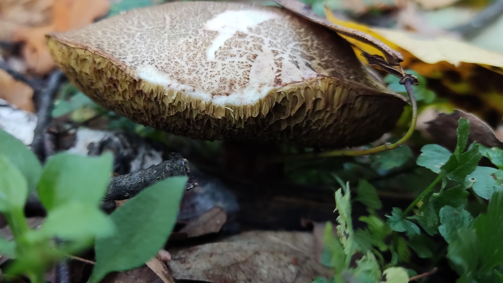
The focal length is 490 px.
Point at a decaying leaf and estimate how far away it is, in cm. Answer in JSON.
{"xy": [255, 273], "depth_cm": 8.9}
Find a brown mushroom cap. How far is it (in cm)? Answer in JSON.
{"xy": [228, 75], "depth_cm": 8.6}
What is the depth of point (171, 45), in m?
0.092
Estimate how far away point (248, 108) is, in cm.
8.4
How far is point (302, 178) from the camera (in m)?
0.117
